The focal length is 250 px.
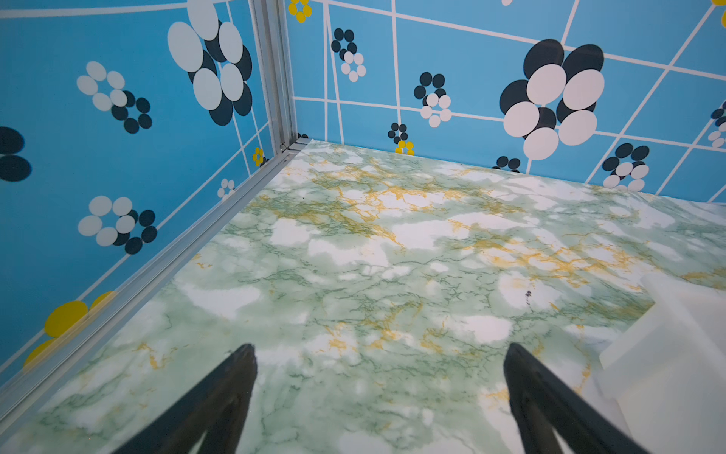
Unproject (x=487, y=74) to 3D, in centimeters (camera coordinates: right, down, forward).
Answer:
(17.6, -20.5, 40.8)

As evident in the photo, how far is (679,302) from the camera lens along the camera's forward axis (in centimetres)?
14.7

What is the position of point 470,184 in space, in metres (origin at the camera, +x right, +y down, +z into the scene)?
(0.145, -0.039, 0.396)

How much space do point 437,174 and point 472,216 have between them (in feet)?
0.339

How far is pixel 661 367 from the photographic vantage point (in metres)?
0.145

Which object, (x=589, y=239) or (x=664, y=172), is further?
(x=664, y=172)

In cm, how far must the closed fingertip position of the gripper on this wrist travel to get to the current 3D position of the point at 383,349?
11.1

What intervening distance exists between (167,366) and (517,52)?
53.2cm

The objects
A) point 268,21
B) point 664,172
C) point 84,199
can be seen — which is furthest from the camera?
point 664,172

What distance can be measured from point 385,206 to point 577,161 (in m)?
0.378

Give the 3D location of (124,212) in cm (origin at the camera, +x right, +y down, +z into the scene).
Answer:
(-24.4, 0.1, 24.5)

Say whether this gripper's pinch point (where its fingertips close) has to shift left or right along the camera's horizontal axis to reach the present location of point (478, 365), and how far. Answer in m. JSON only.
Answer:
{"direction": "right", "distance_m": 0.077}

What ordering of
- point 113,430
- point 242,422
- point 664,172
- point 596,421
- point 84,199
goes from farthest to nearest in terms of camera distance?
point 664,172 → point 84,199 → point 113,430 → point 242,422 → point 596,421

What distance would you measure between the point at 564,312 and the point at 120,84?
0.444 metres

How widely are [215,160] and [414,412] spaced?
13.98 inches

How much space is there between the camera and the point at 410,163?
0.433 m

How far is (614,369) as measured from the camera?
17.4 centimetres

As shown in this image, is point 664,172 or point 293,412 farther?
point 664,172

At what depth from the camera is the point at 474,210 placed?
13.46 inches

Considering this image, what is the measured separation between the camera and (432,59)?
40.5 cm

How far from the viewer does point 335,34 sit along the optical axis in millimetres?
401

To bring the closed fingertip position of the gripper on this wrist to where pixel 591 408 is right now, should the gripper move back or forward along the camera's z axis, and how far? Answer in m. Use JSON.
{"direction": "back", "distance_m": 0.030}

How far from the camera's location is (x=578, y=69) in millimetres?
392

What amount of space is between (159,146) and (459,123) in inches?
16.77

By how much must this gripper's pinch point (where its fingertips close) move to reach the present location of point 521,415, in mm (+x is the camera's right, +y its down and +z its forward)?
(47, 11, -12)

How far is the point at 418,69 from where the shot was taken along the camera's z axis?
16.26 inches
